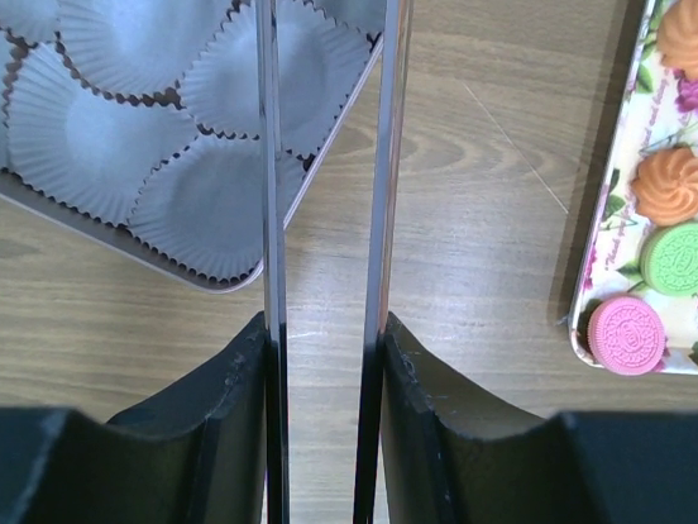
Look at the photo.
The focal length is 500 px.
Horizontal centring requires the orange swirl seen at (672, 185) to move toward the left.
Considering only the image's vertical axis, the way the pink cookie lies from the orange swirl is down.
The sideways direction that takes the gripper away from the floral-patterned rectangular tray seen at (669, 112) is left.
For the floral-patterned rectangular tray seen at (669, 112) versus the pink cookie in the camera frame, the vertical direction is up.
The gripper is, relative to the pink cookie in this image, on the left.
